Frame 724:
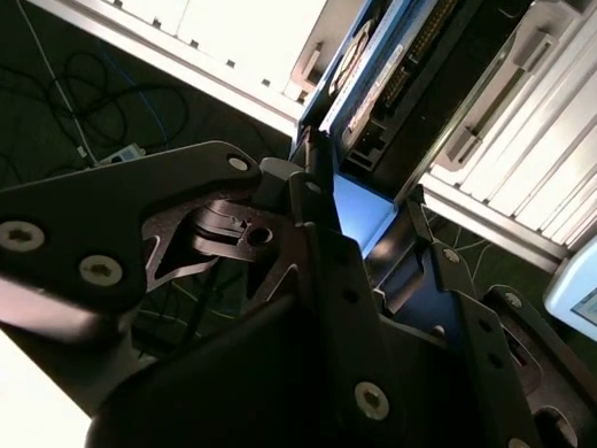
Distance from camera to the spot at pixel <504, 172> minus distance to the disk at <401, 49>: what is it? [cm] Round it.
36 cm more distance.
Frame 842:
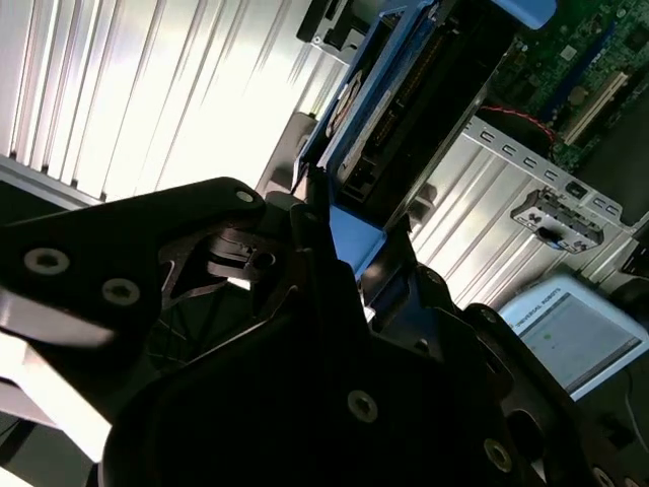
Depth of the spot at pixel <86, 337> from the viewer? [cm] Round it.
6 cm, roughly.
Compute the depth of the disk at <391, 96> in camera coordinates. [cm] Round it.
Roughly 13 cm from the viewpoint.
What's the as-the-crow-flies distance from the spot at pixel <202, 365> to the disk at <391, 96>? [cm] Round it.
Best guess: 10 cm.
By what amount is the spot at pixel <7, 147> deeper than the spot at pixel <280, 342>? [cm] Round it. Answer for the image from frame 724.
136 cm behind.
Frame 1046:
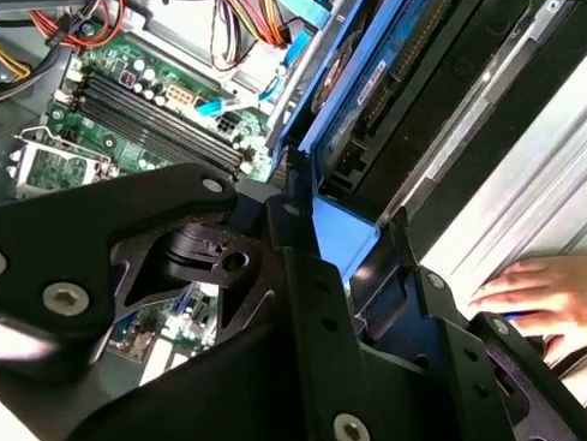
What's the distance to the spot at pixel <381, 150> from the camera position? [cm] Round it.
Somewhere near 14 cm.
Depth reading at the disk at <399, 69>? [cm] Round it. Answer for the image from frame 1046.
13 cm from the camera.
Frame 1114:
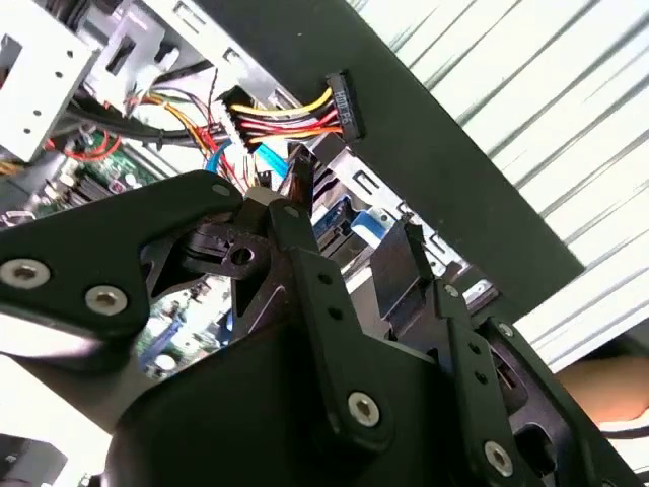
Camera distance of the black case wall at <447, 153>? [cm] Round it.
About 17 cm from the camera.
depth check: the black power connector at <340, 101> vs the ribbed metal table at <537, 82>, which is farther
The ribbed metal table, it's more distant.
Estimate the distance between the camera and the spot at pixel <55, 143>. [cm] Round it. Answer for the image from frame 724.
Estimated at 142 cm.
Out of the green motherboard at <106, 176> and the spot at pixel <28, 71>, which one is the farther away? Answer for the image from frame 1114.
The green motherboard at <106, 176>, by depth.
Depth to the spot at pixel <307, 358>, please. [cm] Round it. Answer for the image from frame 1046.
Its depth is about 7 cm.
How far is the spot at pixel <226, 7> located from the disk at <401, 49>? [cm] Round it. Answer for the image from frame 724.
Just about 36 cm.
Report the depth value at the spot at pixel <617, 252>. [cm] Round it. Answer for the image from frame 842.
The spot at pixel <617, 252> sits about 55 cm away.
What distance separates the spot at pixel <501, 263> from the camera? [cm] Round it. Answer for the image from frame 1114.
It's about 19 cm away.
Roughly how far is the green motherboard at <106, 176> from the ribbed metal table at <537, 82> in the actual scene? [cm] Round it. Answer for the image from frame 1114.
Looks like 37 cm.
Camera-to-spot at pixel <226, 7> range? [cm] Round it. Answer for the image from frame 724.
43 cm.
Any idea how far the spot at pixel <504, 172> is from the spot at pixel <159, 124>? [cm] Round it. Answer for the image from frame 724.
Just about 112 cm.
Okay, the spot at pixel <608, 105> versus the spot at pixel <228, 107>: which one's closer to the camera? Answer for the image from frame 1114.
It's the spot at pixel <228, 107>.
